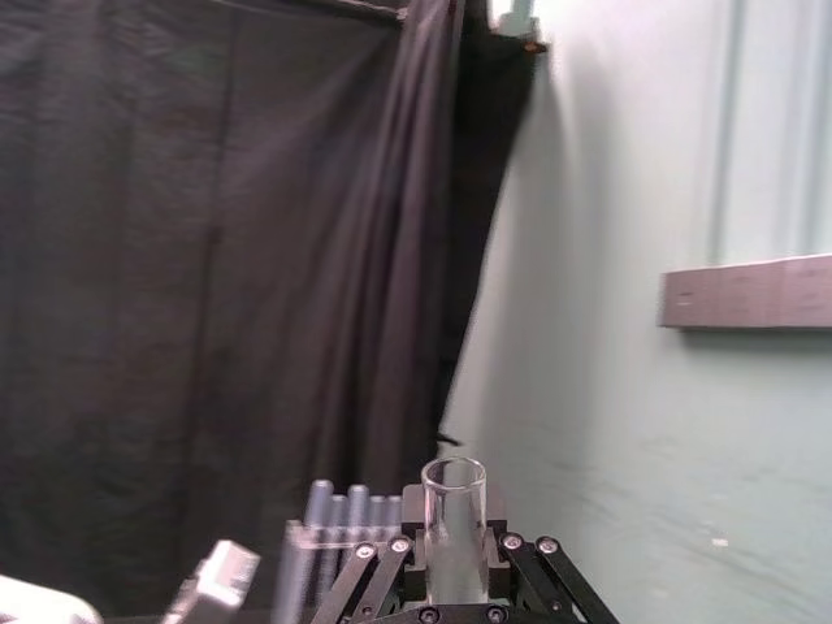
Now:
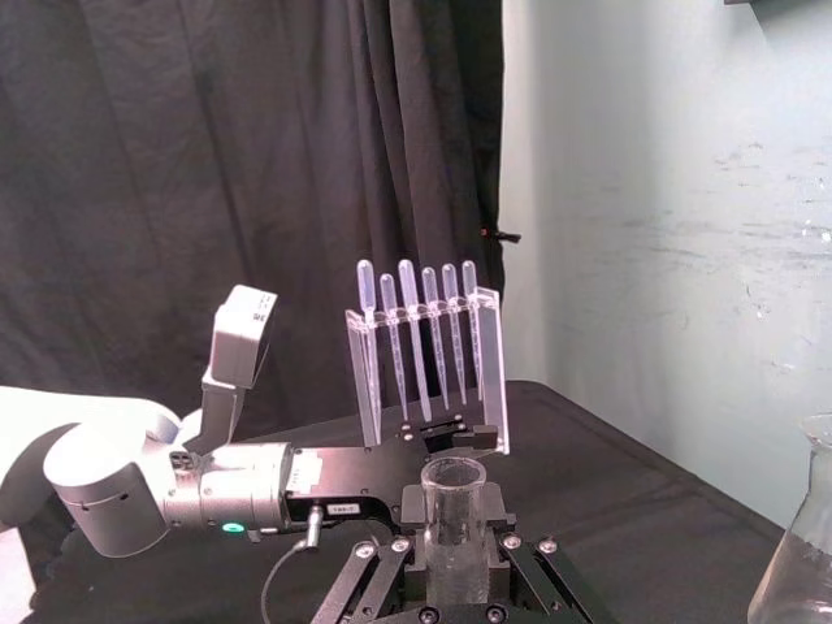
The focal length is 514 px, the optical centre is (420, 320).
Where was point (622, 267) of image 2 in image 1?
[546, 502]
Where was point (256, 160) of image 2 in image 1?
[238, 312]
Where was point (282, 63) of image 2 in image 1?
[291, 239]
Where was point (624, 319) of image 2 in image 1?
hidden
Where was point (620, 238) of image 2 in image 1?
[550, 476]
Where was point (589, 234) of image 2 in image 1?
[523, 461]
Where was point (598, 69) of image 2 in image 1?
[556, 326]
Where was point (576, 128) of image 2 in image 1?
[529, 365]
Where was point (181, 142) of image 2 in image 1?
[174, 277]
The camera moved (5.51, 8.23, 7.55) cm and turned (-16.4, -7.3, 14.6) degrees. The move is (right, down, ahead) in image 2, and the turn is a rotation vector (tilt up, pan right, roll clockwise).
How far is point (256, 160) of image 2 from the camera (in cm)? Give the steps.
Match in image 1: (238, 312)
Lens distortion: small
Corrected for the turn = (238, 312) rotated by (16.4, 7.3, -14.6) degrees = (289, 204)
Parallax in y = 204 - 160 = 44 px
Pixels from centre = 204 - 320 = -116 px
Depth = (focal length * move down - pixels from centre * move ahead) / parallax = (514 * 8.23 - (-116) * 7.55) / 44 = (4230.22 - (-875.8)) / 44 = 5106.02 / 44 = 116.0 cm
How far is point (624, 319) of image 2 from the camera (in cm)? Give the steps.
Match in image 1: hidden, so can't triangulate
Depth ~ 101.8 cm
